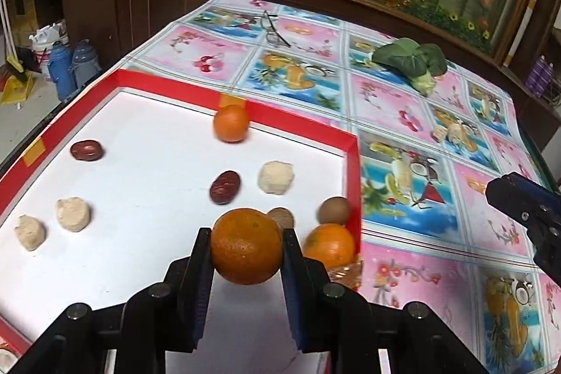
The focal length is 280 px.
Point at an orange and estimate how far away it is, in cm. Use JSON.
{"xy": [246, 246], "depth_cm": 9.8}
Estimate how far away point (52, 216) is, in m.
0.17
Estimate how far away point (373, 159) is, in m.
0.27
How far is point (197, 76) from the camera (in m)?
0.33
